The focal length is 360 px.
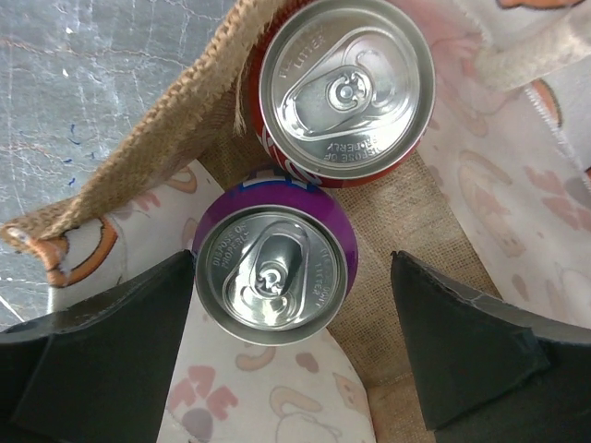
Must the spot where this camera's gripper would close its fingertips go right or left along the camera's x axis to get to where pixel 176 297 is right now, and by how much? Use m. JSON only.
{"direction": "left", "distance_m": 0.040}

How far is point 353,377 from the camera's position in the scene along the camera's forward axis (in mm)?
240

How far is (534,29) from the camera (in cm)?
8.0

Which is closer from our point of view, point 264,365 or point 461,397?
point 461,397

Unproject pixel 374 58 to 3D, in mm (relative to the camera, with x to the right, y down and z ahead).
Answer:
(23, -48, 105)

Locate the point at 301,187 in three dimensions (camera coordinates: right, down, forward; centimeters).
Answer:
(0.2, -1.2, 12.8)

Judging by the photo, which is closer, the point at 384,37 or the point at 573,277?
the point at 384,37

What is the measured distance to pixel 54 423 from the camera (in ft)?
0.22

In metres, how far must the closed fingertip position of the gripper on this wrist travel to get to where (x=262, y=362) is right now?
0.07

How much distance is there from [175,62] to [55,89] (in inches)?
3.06

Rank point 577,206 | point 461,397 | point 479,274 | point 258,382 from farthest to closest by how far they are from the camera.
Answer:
point 479,274, point 258,382, point 577,206, point 461,397

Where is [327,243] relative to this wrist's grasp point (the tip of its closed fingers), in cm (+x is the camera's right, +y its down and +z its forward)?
(1.2, -1.0, -2.9)

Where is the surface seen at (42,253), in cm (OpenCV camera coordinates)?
(-5.9, 0.7, 8.3)

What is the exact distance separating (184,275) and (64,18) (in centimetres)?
18.2

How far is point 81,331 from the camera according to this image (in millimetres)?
73

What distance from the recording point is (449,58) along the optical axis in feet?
0.37

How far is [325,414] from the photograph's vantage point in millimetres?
191

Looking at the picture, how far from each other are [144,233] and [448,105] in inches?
5.08

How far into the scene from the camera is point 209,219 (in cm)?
12.6

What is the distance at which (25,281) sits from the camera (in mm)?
255

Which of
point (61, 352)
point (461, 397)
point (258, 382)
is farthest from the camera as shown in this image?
point (258, 382)

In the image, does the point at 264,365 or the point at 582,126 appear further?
the point at 264,365

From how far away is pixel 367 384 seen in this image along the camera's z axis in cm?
25.2

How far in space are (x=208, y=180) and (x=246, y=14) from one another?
0.15 metres

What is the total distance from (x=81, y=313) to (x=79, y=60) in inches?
7.58

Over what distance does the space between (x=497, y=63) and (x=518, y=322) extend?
6.5 cm

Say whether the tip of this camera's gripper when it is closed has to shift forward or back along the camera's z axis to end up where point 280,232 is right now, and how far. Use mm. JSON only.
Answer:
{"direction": "back", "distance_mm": 30}
